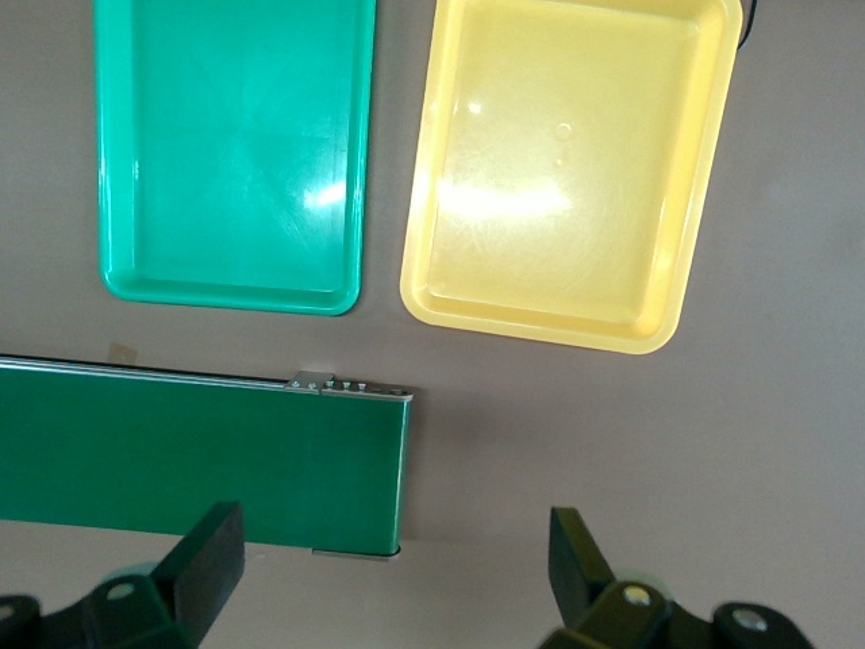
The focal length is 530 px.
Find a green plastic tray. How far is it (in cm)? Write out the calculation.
Location: (233, 102)
Opposite edges: (99, 157), (365, 157)
Apparent size = 365 - 99 = 266 px
Physical size: about 25.2 cm
Distance = focal length * physical size / apparent size = 530 * 25.2 / 266 = 50.2 cm
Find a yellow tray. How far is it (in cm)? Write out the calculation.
Location: (572, 111)
Opposite edges: (419, 141), (707, 179)
Apparent size = sqrt((707 - 419)^2 + (179 - 141)^2) = 290 px
Physical size: about 26.3 cm
Distance = focal length * physical size / apparent size = 530 * 26.3 / 290 = 48.1 cm
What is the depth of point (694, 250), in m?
0.506
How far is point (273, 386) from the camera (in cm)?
47.7
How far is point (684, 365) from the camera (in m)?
0.523
